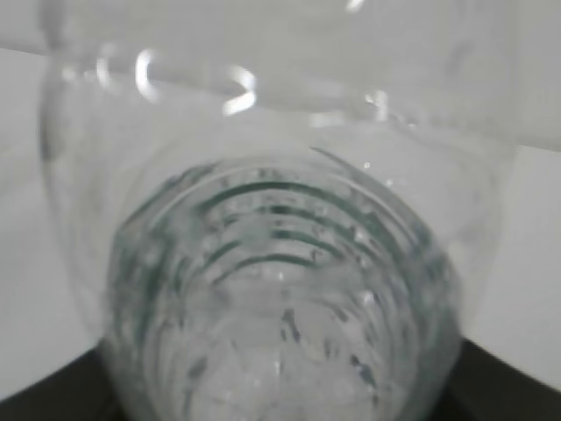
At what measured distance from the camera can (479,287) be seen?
28.1cm

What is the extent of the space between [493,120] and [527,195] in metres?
0.096

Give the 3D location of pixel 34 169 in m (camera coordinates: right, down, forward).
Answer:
(-0.229, -0.023, 0.402)

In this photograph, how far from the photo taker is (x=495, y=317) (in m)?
0.261

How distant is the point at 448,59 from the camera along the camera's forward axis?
1.320 ft

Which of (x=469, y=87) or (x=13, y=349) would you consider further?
(x=469, y=87)

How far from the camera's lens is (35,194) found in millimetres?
371

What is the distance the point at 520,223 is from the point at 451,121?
0.133 metres

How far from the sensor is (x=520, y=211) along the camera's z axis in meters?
0.344

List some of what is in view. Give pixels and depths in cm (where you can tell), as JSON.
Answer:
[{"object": "clear ribbed water bottle", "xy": [280, 290]}, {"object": "white table", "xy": [26, 175], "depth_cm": 39.4}]

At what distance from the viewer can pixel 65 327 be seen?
0.259 metres

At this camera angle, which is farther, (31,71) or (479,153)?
(31,71)

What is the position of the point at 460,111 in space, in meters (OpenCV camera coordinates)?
(0.175, -0.081, 0.425)

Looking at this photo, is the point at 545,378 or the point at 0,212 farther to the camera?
the point at 0,212

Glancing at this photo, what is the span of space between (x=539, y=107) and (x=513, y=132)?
0.106 ft

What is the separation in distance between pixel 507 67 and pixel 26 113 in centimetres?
50.9

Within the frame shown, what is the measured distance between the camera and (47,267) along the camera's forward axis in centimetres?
29.9

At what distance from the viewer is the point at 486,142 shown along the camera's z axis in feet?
1.402
